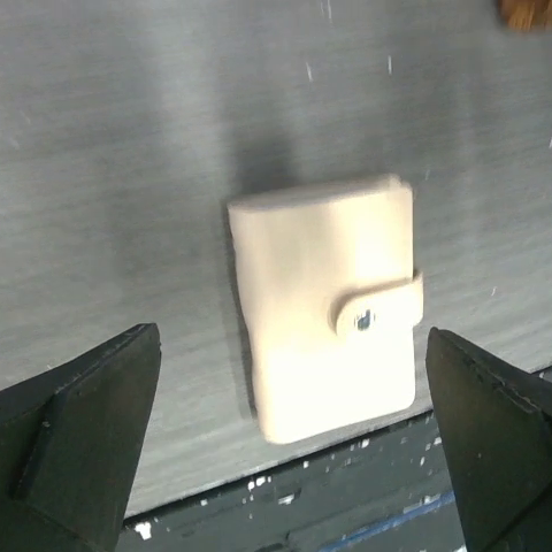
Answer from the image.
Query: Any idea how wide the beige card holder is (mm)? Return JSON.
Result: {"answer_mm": 77}
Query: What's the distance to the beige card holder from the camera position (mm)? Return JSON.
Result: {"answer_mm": 199}
